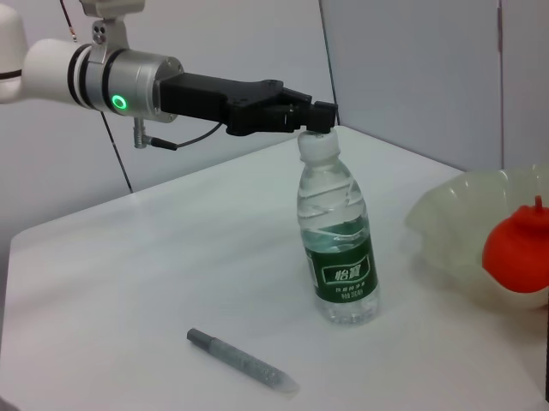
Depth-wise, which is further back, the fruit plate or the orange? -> the fruit plate
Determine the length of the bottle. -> 176mm
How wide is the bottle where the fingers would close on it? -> 59mm
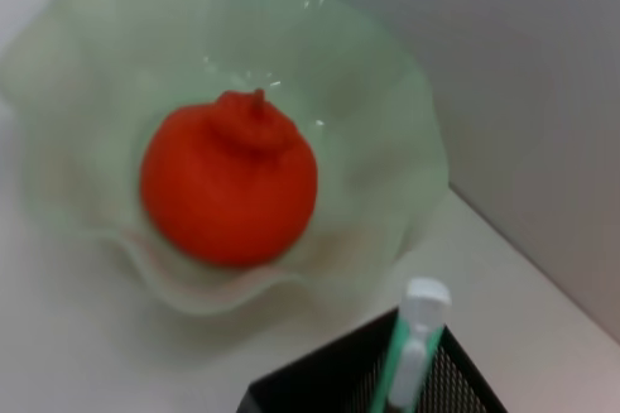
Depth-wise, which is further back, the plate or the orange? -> the plate
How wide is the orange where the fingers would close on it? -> 79mm
